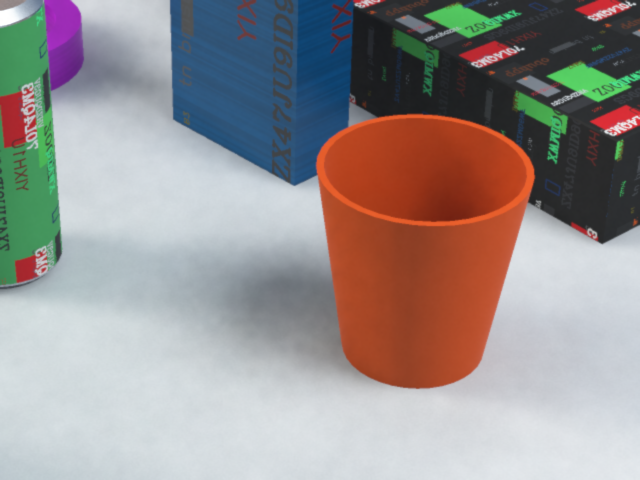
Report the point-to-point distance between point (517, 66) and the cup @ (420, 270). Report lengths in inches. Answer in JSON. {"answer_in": 7.9}
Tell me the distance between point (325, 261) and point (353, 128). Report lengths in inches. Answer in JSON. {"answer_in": 3.7}
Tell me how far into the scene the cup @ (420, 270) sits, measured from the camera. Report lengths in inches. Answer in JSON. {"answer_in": 24.8}
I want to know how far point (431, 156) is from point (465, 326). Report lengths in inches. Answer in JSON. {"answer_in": 3.1}
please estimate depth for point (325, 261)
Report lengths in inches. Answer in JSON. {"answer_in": 29.5}
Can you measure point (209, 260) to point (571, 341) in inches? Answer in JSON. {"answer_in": 6.7}
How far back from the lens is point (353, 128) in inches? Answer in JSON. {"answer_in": 26.6}
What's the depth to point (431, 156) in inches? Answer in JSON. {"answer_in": 27.2}
